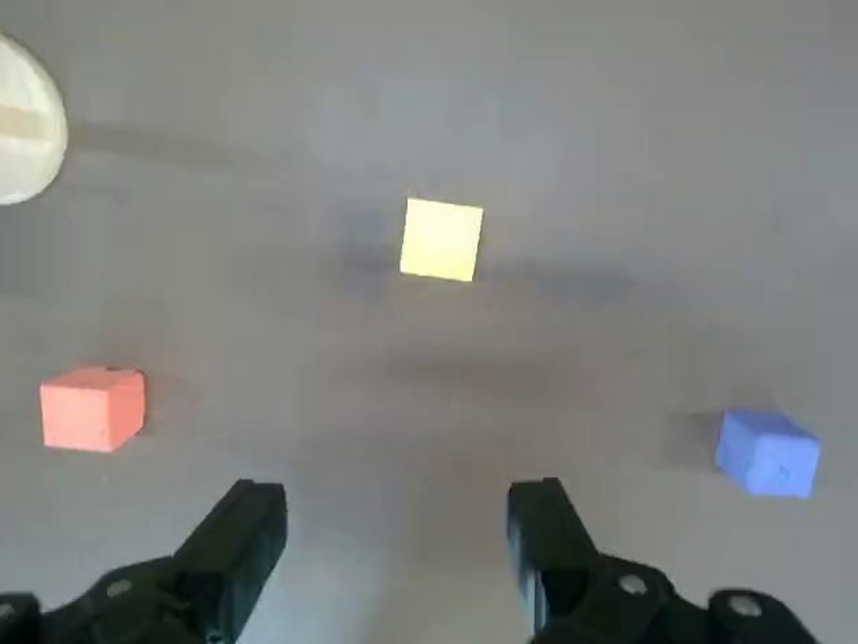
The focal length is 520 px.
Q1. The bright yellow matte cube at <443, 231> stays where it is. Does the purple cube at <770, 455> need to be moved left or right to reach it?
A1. left

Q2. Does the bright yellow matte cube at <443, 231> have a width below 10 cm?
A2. yes

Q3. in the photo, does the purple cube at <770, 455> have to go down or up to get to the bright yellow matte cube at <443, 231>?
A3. up

